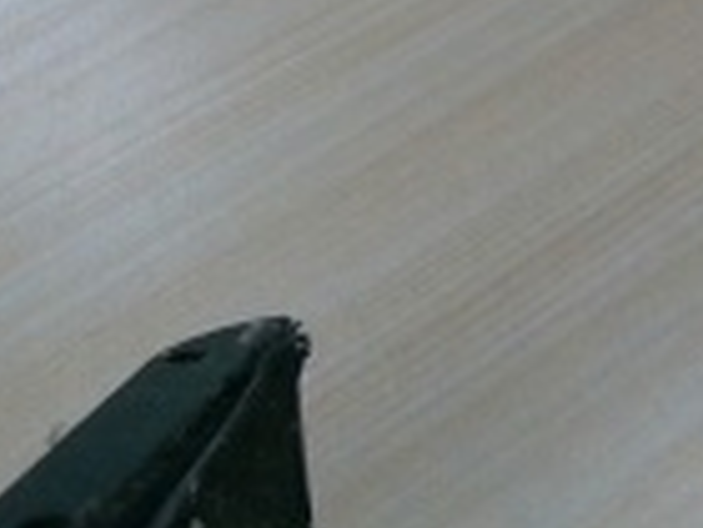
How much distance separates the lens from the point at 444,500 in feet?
0.519

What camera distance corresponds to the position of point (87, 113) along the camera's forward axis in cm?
23.0

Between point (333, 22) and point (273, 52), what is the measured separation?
0.014 metres

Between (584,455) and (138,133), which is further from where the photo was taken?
(138,133)

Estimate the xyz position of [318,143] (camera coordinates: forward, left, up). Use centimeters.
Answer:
(21.0, 0.5, 2.2)

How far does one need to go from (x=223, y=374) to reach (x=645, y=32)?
145 millimetres

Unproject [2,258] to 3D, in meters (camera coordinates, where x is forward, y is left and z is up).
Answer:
(0.210, 0.058, 0.001)

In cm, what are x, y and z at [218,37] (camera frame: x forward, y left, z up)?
(23.6, 2.5, 4.6)

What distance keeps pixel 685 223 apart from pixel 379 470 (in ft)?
0.213

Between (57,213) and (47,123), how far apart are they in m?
0.025

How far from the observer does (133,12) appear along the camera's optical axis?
247 mm

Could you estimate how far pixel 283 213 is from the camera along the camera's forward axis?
201 mm

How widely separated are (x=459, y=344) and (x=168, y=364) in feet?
0.272

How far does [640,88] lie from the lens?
20.0 cm

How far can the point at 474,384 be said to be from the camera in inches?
6.65

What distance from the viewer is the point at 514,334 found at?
0.567ft

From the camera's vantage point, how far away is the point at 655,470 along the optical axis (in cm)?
15.2

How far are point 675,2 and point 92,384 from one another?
129 mm

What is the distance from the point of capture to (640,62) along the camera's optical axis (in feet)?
0.670
